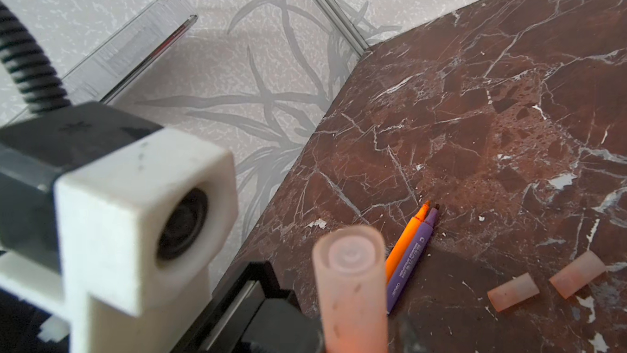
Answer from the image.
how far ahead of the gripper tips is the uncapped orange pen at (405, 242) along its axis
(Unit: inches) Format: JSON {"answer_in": 8.0}
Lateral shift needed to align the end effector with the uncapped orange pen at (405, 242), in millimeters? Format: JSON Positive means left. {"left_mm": -56}
